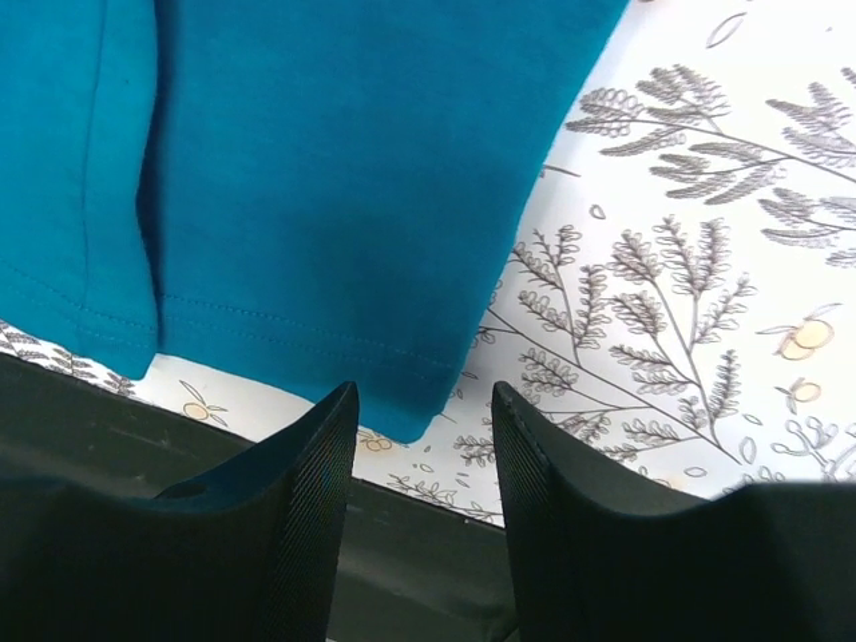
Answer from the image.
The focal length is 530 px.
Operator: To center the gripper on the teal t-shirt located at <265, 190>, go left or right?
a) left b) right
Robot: a) left
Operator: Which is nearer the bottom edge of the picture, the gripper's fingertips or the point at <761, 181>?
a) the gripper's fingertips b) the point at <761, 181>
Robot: a) the gripper's fingertips
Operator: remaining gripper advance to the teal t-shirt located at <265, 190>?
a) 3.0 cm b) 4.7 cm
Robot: a) 3.0 cm
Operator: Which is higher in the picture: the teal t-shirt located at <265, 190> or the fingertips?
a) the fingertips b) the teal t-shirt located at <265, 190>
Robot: b) the teal t-shirt located at <265, 190>
